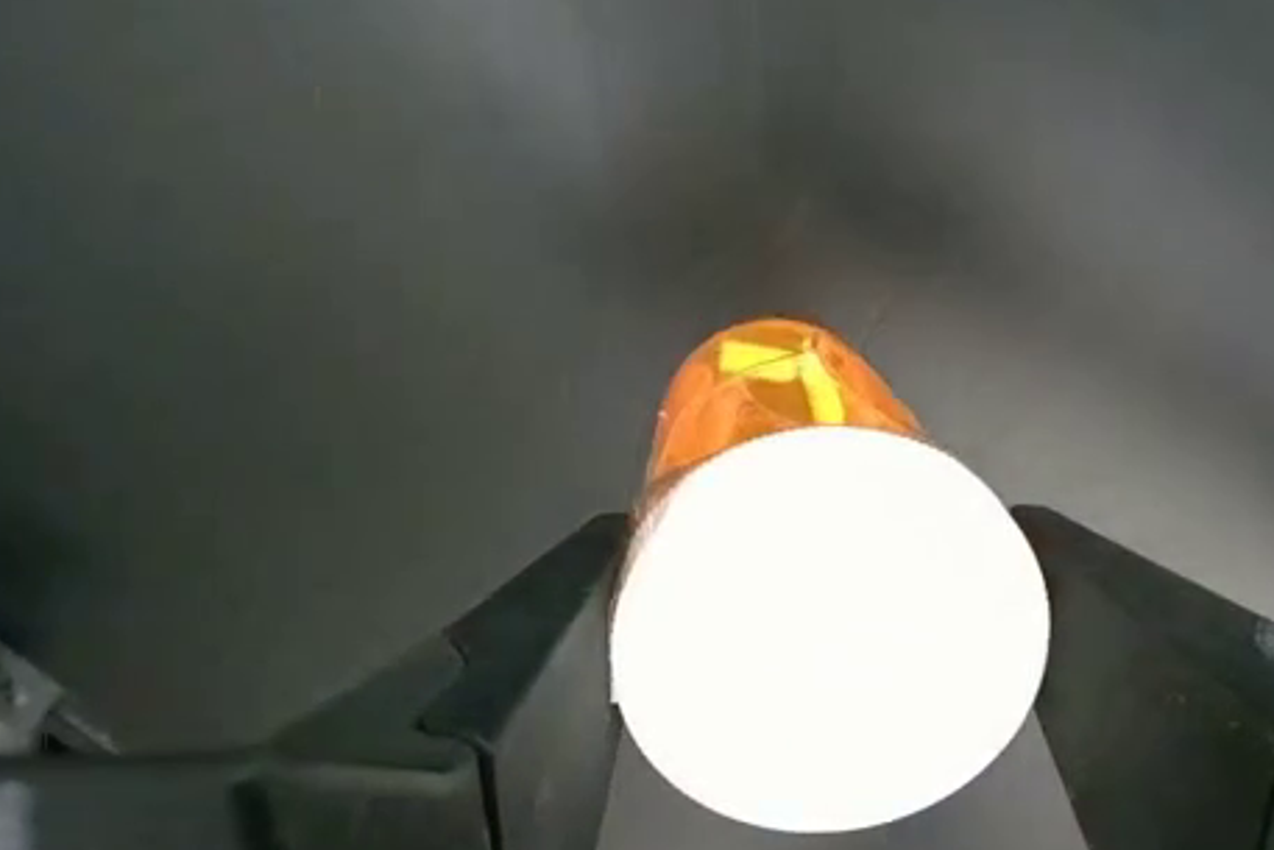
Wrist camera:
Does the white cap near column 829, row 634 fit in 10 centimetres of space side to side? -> Yes.
